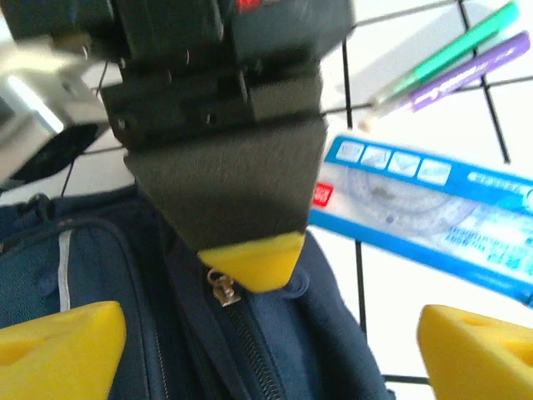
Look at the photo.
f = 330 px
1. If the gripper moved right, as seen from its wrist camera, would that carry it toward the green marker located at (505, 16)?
yes
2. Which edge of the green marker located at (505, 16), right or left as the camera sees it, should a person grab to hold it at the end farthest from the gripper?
right
